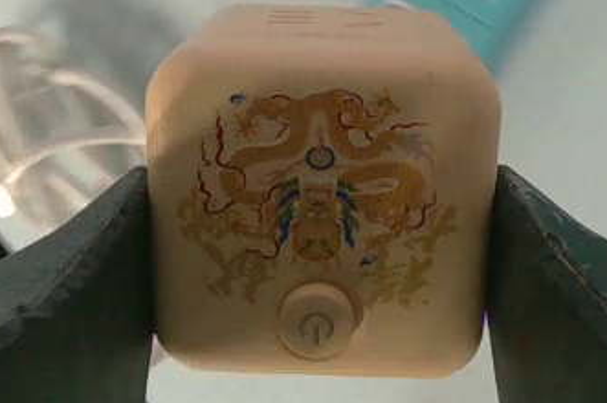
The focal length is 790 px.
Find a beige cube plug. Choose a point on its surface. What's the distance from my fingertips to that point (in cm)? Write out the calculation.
Where the fingertips would meet: pixel (321, 182), depth ≈ 14.9 cm
Beige cube plug: pixel (321, 105), depth ≈ 12.0 cm
Ahead = object depth − fingertip depth = 12.0 − 14.9 = -2.9 cm
Right of the fingertips ≈ 0.0 cm
Down from the fingertips ≈ -1.5 cm
Straight-line distance = √(ahead² + right² + down²) = √((-2.9)² + 0.0² + (-1.5)²) = 3.3 cm
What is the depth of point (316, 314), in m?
0.127
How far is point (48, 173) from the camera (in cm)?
35.7
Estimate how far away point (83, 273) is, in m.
0.100
